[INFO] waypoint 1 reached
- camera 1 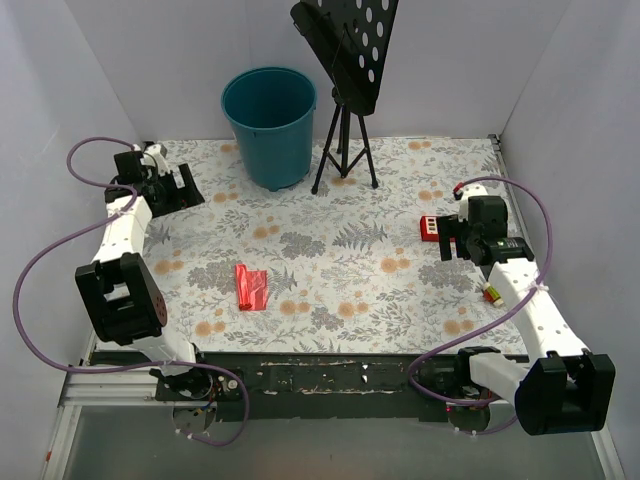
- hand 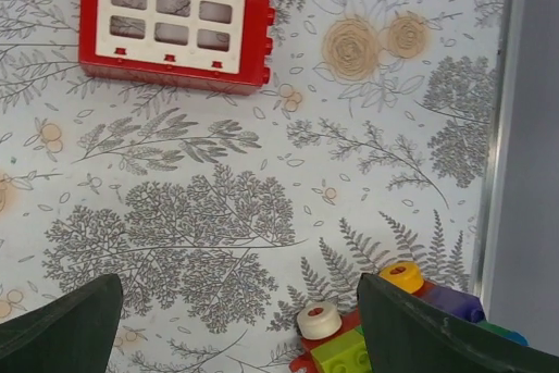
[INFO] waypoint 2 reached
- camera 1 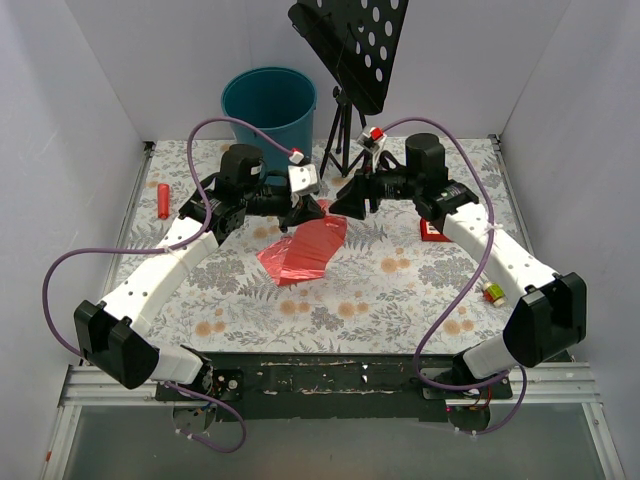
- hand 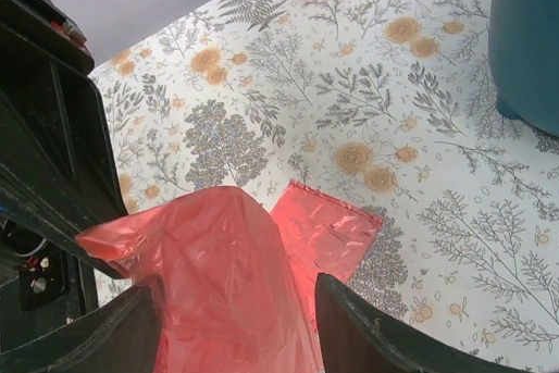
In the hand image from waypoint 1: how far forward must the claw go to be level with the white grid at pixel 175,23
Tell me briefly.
Around 5.5 inches to go.

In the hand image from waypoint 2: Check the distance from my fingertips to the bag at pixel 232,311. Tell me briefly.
Around 0.5 inches to the bag at pixel 232,311.

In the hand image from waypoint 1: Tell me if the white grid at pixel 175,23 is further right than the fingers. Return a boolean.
False

